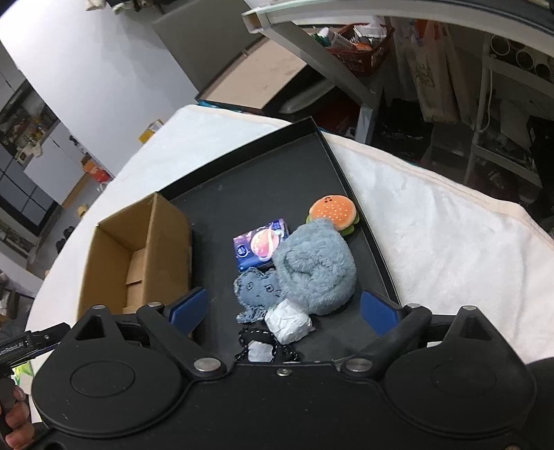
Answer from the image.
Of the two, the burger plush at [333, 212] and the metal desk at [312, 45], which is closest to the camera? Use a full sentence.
Depth-wise, of the burger plush at [333, 212] and the metal desk at [312, 45], the nearer is the burger plush.
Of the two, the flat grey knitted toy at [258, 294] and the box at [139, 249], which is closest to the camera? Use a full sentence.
Depth-wise, of the flat grey knitted toy at [258, 294] and the box at [139, 249], the nearer is the flat grey knitted toy.
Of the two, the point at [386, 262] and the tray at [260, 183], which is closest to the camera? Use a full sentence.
Depth-wise, of the point at [386, 262] and the tray at [260, 183], the nearer is the point at [386, 262].
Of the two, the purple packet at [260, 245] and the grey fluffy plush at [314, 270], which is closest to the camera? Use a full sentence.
Depth-wise, of the purple packet at [260, 245] and the grey fluffy plush at [314, 270], the nearer is the grey fluffy plush.
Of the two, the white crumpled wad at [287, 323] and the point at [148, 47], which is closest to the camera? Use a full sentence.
Depth-wise, of the white crumpled wad at [287, 323] and the point at [148, 47], the nearer is the white crumpled wad at [287, 323].
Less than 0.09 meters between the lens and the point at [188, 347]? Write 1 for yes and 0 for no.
1
